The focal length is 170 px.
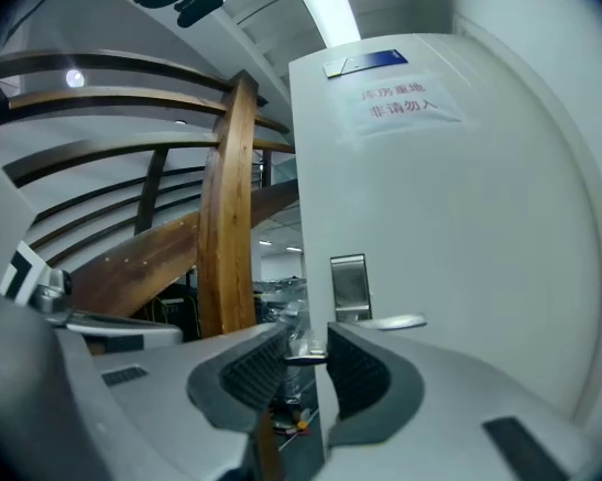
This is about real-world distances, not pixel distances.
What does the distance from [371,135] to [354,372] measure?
432 mm

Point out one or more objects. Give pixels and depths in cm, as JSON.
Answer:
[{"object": "lock plate", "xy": [350, 283], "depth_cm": 30.5}, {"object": "paper notice", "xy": [395, 102], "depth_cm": 31.7}, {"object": "key", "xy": [305, 358], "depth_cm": 9.6}]

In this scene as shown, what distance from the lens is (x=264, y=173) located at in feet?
10.621

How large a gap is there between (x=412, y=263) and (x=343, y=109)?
423mm

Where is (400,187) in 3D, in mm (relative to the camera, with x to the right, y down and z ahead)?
(199, -107, 296)

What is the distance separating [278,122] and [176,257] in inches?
46.73

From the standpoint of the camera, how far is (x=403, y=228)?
0.285 meters

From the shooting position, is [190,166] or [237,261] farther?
[190,166]

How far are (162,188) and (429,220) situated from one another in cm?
215.9

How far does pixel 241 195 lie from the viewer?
629mm

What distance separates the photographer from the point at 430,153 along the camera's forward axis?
275 millimetres

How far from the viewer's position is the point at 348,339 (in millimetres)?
80

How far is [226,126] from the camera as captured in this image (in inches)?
24.46

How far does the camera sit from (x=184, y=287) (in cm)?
92.0

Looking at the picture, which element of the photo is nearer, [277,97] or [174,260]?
[174,260]

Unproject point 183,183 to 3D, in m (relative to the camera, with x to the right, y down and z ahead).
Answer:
(-1.390, -0.668, 1.683)

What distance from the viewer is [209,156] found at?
24.75 inches
